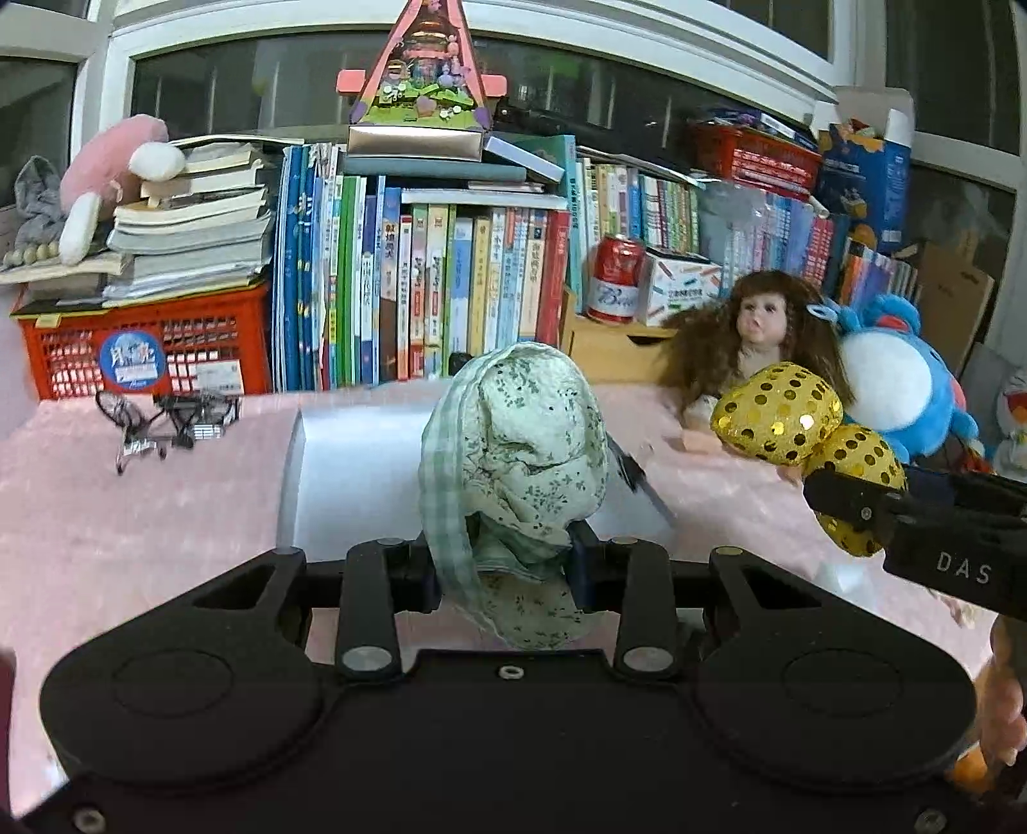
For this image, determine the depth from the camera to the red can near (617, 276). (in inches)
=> Approximately 23.0 inches
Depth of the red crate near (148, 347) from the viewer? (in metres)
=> Approximately 0.453 metres
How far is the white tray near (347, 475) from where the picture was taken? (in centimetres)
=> Approximately 41.7 centimetres
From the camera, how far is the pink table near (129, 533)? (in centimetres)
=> Approximately 29.9 centimetres
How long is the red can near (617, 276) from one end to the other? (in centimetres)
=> Approximately 11.4 centimetres
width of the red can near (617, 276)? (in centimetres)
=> Approximately 6.1 centimetres
